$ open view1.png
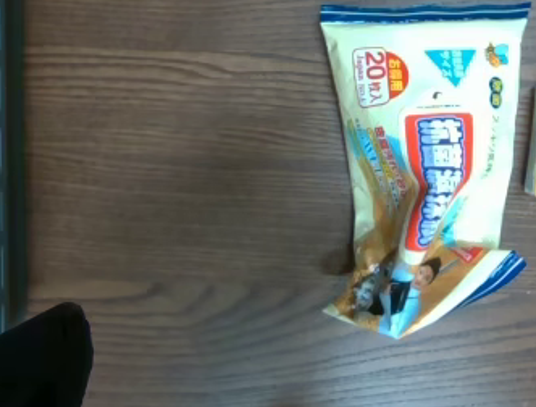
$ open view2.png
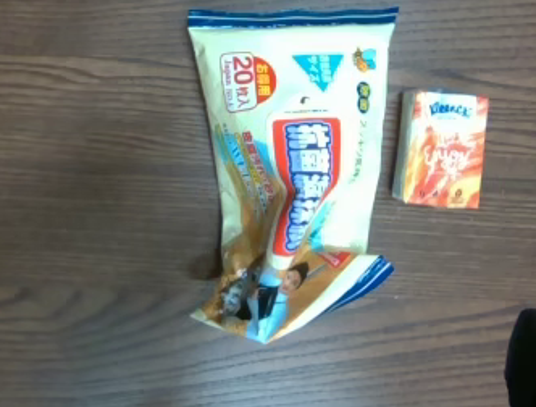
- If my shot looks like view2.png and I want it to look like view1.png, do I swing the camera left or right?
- Left.
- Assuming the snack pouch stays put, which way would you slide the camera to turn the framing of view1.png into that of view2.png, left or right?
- Right.
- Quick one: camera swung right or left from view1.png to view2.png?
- Right.
